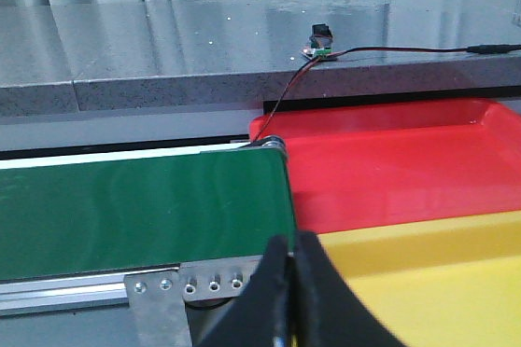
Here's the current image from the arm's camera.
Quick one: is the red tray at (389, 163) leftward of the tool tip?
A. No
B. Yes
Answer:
A. No
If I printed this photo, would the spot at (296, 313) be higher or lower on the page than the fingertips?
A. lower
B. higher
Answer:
A. lower
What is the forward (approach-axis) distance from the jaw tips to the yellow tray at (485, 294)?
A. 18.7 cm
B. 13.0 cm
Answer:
A. 18.7 cm
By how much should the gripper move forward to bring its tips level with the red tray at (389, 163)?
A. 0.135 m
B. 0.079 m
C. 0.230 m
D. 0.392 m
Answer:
D. 0.392 m
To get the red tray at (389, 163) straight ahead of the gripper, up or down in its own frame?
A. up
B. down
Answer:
B. down
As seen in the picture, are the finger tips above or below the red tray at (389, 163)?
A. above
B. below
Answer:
B. below
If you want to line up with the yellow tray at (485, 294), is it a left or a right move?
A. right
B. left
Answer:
A. right
